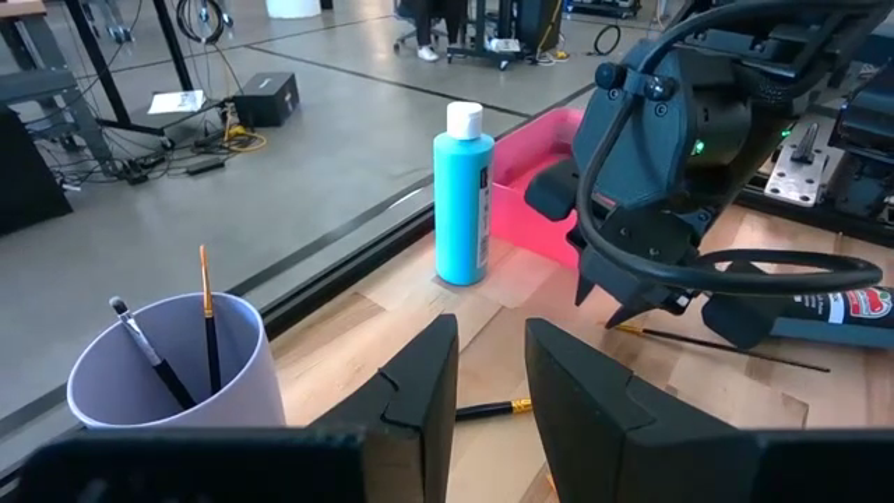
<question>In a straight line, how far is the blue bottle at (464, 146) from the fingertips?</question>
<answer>Around 0.266 m, I'd say.</answer>
